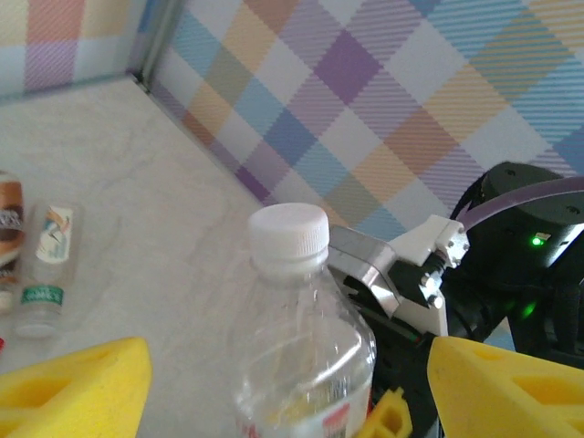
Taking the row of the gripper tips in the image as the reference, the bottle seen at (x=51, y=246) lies above it.
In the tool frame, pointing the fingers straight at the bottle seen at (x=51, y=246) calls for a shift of 27.5 centimetres to the left and 13.7 centimetres down.
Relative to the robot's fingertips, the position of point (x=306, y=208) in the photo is higher.
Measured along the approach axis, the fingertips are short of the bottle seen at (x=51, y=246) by 29.2 centimetres.
